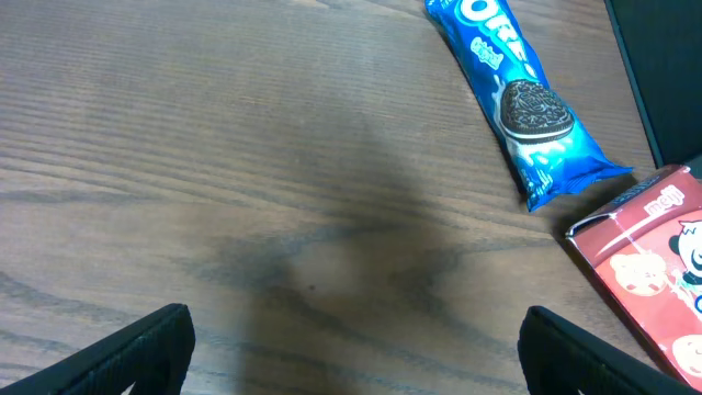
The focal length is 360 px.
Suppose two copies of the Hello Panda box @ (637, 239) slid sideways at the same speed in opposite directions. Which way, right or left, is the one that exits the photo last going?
Left
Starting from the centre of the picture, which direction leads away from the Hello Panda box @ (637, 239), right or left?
Left
